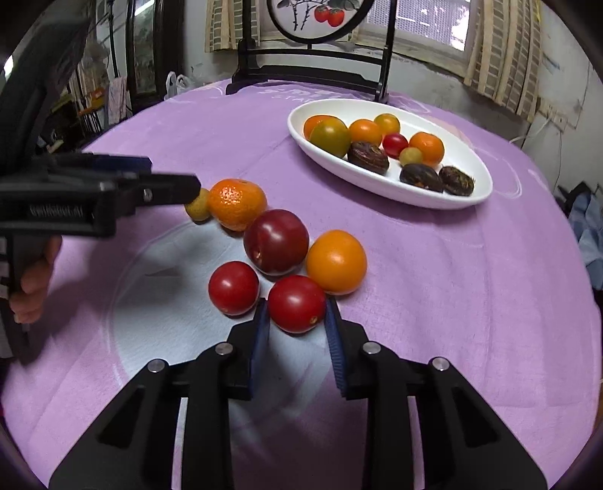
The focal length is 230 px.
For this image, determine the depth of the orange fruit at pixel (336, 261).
The orange fruit at pixel (336, 261) sits 12.0 cm from the camera.

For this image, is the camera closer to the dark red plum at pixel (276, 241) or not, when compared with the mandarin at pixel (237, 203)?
yes

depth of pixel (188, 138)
Looking through the camera, pixel (188, 138) is about 26.9 cm away.

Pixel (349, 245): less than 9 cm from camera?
no

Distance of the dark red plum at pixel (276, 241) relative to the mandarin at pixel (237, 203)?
Measured in 3D, the distance from the mandarin at pixel (237, 203) to the dark red plum at pixel (276, 241) is 4.4 cm.

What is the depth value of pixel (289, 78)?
Pixel (289, 78) appears at a camera distance of 43.5 cm.

